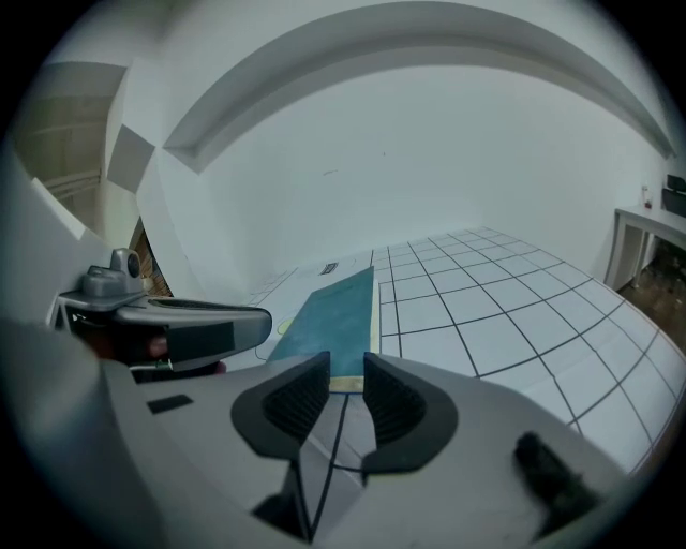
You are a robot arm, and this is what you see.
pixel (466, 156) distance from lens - 36.3 cm
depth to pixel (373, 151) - 41.9 cm
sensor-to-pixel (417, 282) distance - 27.6 cm
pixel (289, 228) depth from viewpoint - 56.9 cm
